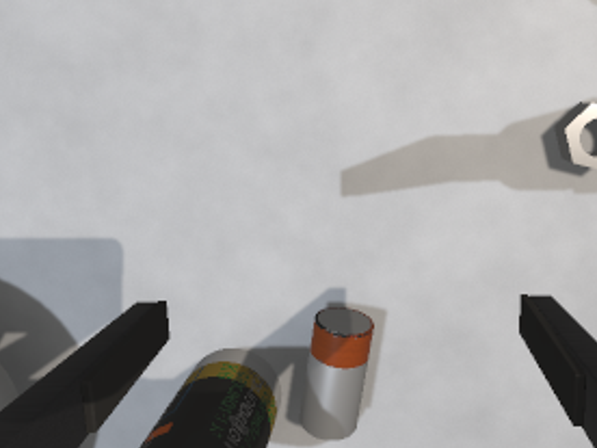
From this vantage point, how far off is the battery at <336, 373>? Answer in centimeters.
I'd say 27.6 centimeters.

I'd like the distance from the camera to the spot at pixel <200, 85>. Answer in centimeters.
28.1 centimeters.

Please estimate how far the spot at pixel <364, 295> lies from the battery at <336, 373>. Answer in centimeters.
roughly 4.6 centimeters

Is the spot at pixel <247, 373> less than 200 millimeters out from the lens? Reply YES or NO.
NO

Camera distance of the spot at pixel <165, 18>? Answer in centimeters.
About 27.4 centimeters from the camera.

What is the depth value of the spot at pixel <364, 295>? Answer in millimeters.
Its depth is about 297 millimeters.

